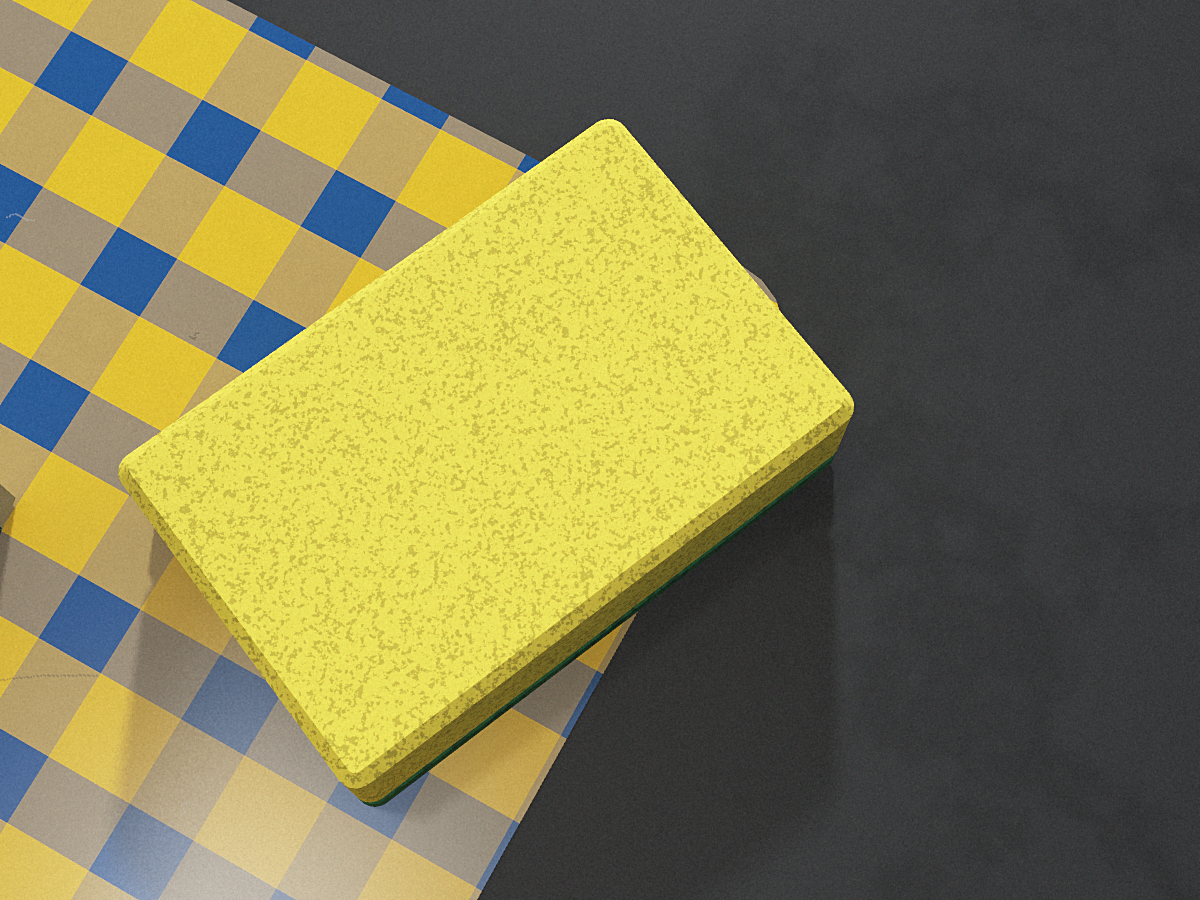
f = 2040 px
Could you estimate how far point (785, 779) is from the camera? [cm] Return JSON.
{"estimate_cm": 32.8}
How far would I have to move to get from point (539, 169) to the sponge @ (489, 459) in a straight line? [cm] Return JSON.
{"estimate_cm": 4.9}
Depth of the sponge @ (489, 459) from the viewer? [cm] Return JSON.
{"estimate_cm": 31.0}
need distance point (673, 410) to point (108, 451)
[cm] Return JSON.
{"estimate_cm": 9.8}
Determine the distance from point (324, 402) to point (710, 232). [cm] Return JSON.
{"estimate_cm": 6.6}
